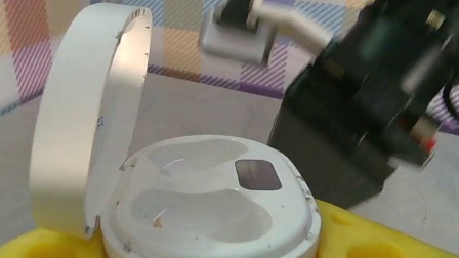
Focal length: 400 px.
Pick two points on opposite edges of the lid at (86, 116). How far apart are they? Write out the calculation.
True size ≈ 3.8 cm
Endpoints: (58, 231), (115, 4)
Size in pixels = √((115 − 58)² + (231 − 4)²) = 234 px
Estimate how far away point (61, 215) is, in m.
0.060
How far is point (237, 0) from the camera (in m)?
0.212
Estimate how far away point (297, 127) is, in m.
0.191
